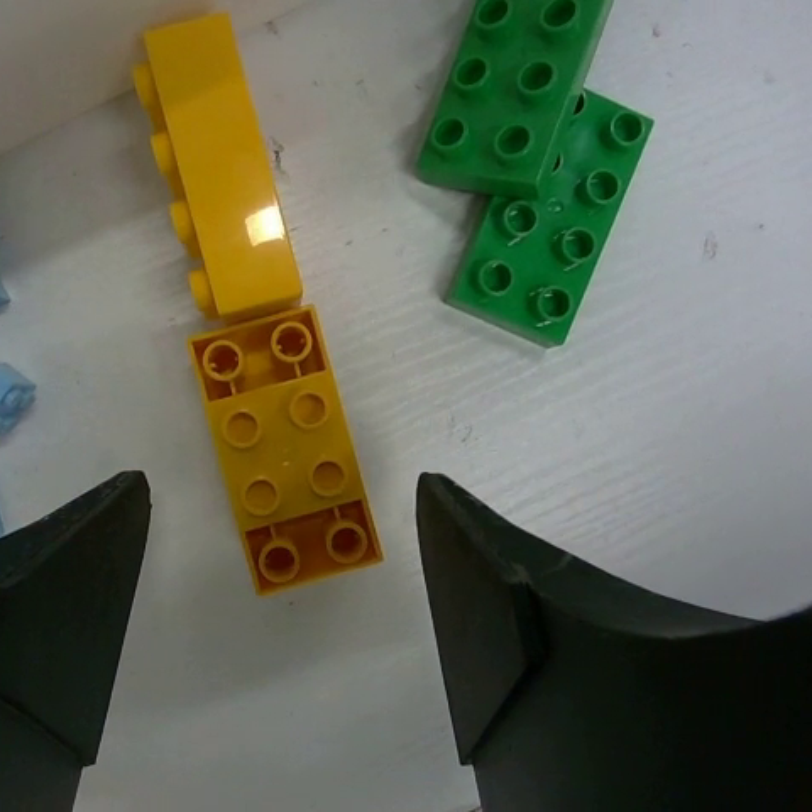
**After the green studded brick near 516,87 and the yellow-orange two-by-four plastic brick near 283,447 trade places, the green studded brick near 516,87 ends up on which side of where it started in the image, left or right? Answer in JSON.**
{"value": "left"}

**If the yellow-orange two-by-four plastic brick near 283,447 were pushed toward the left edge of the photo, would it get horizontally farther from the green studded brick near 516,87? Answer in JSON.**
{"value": "yes"}

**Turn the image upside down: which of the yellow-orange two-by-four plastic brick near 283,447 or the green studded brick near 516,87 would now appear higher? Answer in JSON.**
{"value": "the yellow-orange two-by-four plastic brick"}

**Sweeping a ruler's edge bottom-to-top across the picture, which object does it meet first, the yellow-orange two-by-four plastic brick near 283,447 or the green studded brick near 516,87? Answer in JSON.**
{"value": "the yellow-orange two-by-four plastic brick"}

